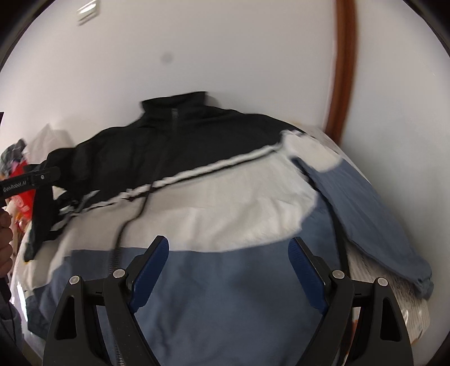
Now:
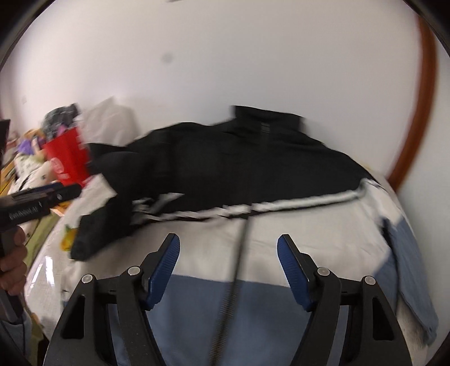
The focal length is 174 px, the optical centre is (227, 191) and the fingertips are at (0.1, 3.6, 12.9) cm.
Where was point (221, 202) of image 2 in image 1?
[126, 187]
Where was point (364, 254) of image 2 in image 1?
[283, 205]
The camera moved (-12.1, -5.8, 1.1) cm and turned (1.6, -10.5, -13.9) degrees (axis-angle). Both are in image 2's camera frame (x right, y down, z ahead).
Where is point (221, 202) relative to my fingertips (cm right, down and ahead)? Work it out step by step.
Match in image 1: (126, 187)
Lens distortion: too large to triangulate
Depth ≈ 31.3 cm
Right of the camera ≈ -1.2 cm
Down from the camera ≈ 2.1 cm
Offset = (right, down, depth) − fingertips = (-1.2, 2.1, 31.3) − (0.1, 3.6, 12.9) = (-1.3, -1.5, 18.4) cm
Would closing now pinch that exact spot? no
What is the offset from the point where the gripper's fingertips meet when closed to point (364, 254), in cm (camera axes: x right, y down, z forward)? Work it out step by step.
Match in image 1: (283, 205)
Lens distortion: too large to triangulate
Depth ≈ 22.2 cm
Right of the camera ≈ 24.2 cm
Down from the camera ≈ 11.2 cm
Offset = (right, down, depth) − fingertips = (24.2, 11.2, 22.2) − (0.1, 3.6, 12.9) = (24.1, 7.6, 9.3) cm
Would closing now pinch that exact spot? no
